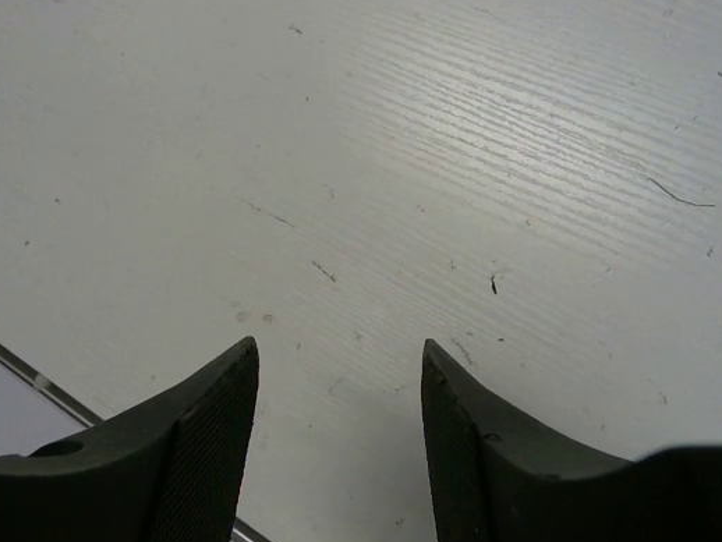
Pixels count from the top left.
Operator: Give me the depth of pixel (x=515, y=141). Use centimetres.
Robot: about 25.3 centimetres
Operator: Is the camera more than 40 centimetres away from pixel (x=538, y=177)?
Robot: no
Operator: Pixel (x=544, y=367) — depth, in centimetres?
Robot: about 24.7 centimetres
